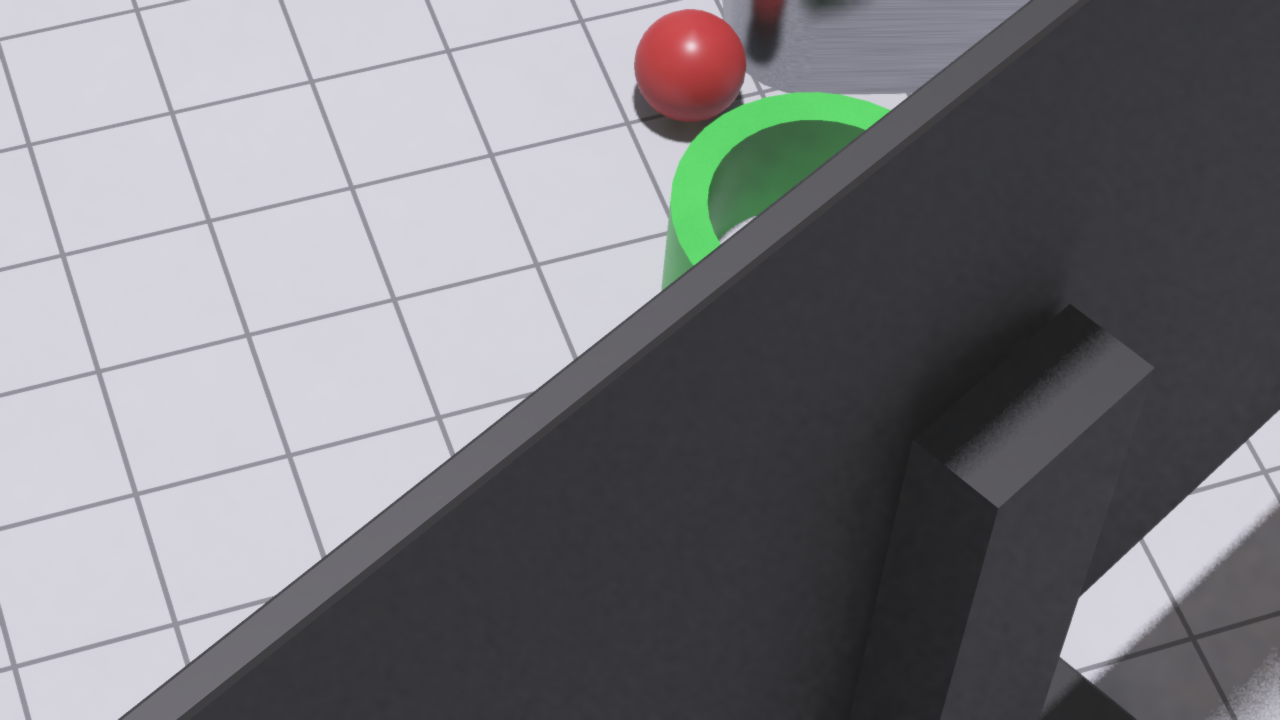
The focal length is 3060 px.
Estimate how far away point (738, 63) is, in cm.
107.5
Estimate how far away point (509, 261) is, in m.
1.05
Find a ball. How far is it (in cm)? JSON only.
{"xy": [690, 65], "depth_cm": 106.5}
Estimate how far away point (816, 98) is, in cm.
104.2
